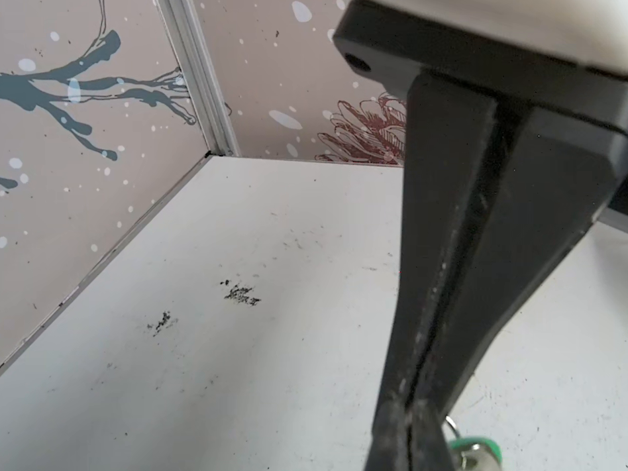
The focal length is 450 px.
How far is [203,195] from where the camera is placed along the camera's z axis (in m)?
0.785

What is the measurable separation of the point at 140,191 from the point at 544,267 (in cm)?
78.0

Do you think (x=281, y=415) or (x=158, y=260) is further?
(x=158, y=260)

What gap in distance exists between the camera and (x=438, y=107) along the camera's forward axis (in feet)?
0.292

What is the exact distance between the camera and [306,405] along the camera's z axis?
47.4 cm

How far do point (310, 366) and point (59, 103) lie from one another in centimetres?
46.6

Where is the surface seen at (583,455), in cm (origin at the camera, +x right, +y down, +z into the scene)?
(23.3, 17.6, 37.4)

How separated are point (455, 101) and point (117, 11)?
74.5cm

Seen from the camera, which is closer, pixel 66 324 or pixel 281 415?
pixel 281 415

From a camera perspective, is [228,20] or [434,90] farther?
[228,20]

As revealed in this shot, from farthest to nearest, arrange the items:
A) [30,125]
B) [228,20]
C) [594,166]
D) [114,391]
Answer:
[228,20]
[30,125]
[114,391]
[594,166]

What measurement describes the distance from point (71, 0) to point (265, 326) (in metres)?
0.481

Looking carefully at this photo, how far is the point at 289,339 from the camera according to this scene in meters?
0.537

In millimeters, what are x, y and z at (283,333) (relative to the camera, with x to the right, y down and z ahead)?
(-27, 99, 545)

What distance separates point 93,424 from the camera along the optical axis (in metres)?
0.523

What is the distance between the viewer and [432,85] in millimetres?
89

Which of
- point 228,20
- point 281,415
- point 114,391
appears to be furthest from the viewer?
point 228,20

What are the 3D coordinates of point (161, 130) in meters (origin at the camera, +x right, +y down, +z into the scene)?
(-0.248, -0.172, 0.810)

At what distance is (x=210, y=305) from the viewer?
1.972 ft

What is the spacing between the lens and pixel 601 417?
388mm

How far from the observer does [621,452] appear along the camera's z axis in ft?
1.201

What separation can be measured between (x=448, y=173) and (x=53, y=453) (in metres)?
0.531

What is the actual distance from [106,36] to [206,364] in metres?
0.465
